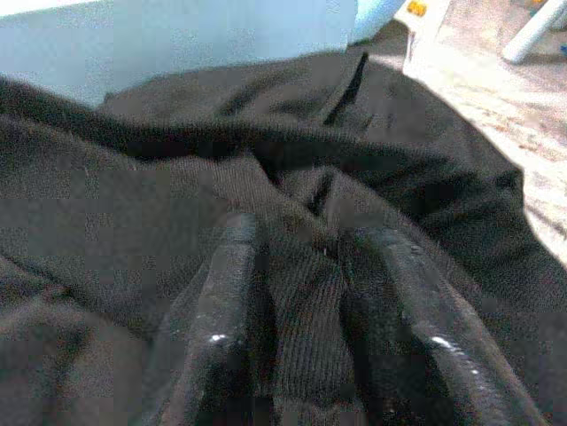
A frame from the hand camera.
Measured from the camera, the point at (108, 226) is 0.108 m away.
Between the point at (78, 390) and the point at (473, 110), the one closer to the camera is the point at (78, 390).
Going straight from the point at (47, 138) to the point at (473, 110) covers 1.288 m.
